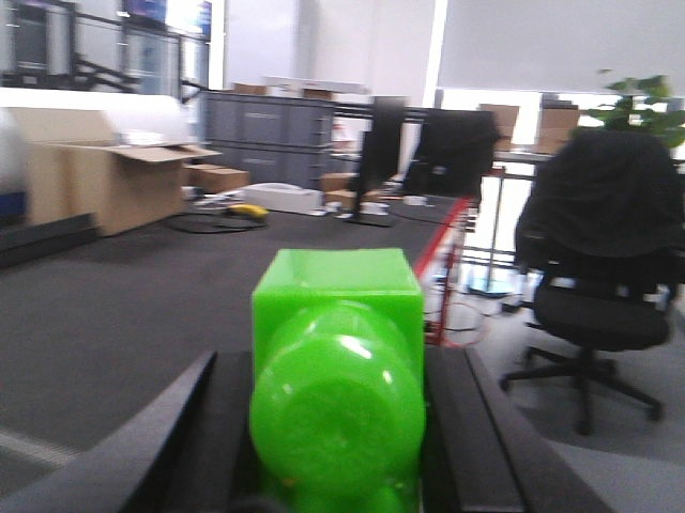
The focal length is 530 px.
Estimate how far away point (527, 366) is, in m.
2.454
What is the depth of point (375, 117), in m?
1.759
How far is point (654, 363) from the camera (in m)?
2.535
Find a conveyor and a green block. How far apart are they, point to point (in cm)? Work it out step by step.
Conveyor: at (119, 300), depth ≈ 106.7 cm
Green block: at (334, 310), depth ≈ 9.7 cm
Gap in the image plane ≈ 44.3 cm
Depth gap = 106.7 - 9.7 = 97.0 cm
Total distance = sqrt(gap in the image plane^2 + depth gap^2) = sqrt(44.3^2 + 97.0^2) = 106.6 cm
